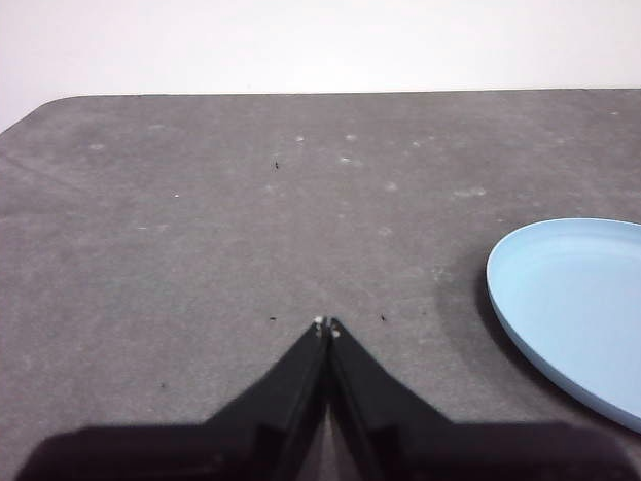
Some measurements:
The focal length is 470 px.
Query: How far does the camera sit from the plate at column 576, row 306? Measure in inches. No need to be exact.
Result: 12 in.
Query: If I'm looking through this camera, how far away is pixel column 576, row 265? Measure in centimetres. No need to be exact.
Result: 35 cm.
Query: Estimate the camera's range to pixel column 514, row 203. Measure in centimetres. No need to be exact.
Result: 45 cm.
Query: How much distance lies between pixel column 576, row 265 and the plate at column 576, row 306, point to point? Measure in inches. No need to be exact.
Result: 2 in.
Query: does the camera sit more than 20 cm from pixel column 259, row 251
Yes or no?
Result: Yes.
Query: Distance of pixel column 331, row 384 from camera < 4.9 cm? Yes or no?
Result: No.
